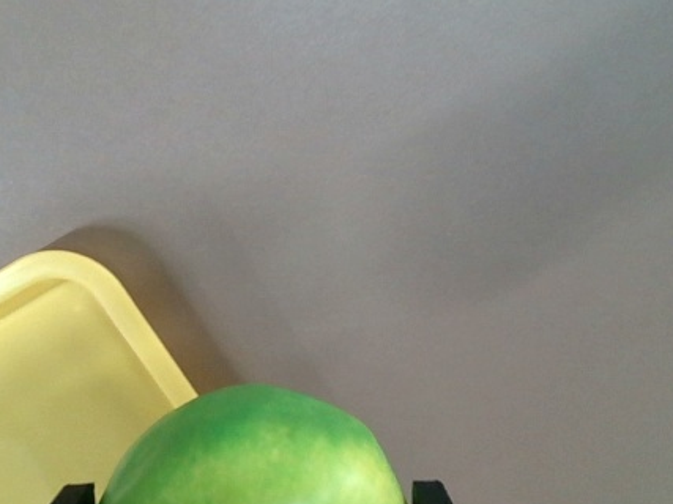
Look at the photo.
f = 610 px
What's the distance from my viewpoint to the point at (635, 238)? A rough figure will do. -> 36 cm
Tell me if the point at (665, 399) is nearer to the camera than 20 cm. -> no
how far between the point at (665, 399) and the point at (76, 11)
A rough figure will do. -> 40 cm
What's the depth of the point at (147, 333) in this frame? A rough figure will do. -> 30 cm
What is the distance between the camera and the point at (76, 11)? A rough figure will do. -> 29 cm
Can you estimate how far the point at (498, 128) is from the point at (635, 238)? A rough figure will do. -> 11 cm
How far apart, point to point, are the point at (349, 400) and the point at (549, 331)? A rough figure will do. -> 13 cm
